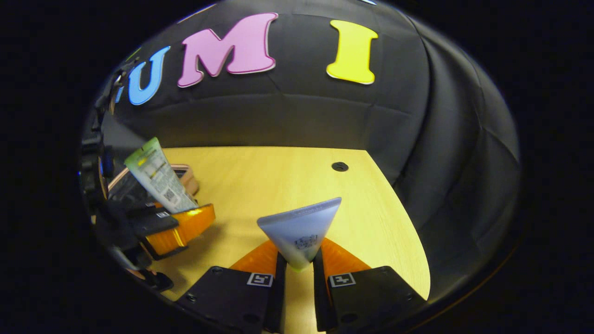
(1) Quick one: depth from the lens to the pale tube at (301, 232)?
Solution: About 7.8 cm.
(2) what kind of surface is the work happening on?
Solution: It's a light yellowish wood-look tabletop with dark fabric behind it.
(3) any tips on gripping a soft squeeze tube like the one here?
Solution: grip gently, don't squeeze hard
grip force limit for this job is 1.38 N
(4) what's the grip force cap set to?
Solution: 1.38 N
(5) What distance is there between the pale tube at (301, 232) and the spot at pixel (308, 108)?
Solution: About 45.2 cm.
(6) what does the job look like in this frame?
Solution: picking and placing tubes
